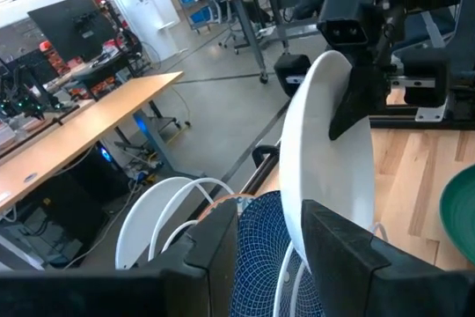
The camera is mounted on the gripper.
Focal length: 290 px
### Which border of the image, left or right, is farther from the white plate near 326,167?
left

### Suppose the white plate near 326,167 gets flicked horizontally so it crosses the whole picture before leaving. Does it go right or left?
left

